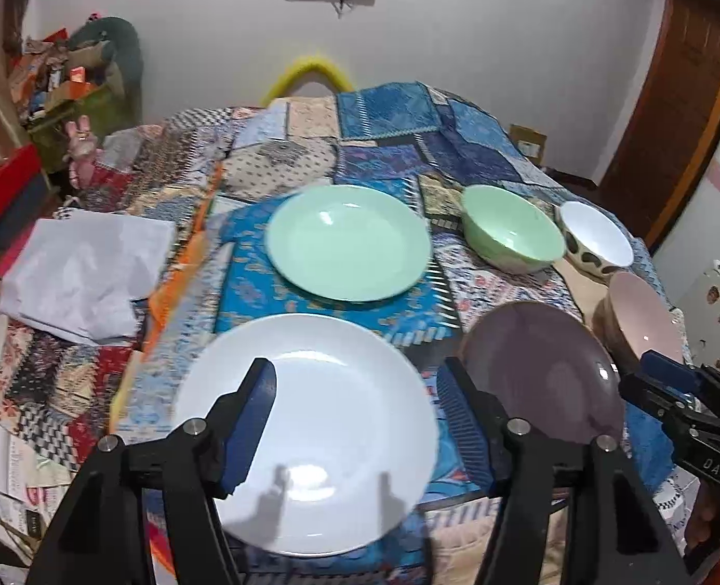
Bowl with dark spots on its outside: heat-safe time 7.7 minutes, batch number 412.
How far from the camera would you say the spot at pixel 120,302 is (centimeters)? 44.5 cm
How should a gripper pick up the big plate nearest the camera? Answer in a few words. Grip the rim gently, keep it level.
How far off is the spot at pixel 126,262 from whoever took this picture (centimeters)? 46.9 cm
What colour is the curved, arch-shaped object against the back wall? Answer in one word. Yellow
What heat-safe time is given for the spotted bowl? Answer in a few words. 7.7 minutes
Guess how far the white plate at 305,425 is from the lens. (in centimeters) 22.4 cm
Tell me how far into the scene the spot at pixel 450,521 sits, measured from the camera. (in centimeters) 17.6 cm
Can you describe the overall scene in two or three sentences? Several plates and bowls are laid out on a surface covered with a patchwork-patterned cloth in a room. A folded piece of fabric lies to the left, and a plain wall is behind. Black gripper jaws reach in from the bottom of the view, with part of another gripper at the right edge.
